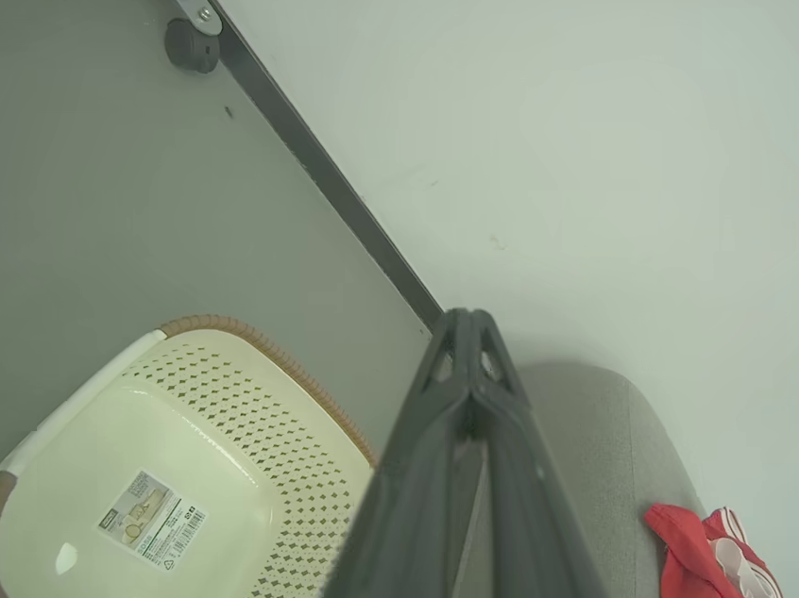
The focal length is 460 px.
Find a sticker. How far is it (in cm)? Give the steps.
Pixel: (151, 522)
Edge pixels: (118, 498), (189, 546)
Size in the image = sqrt((189 - 118)^2 + (546 - 498)^2) = 86 px
True size: about 8.3 cm
Distance = focal length * true size / size in the image = 460 * 8.3 / 86 = 44.4 cm
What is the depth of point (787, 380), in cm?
75.7
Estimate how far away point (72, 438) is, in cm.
38.3
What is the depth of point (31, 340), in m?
0.382
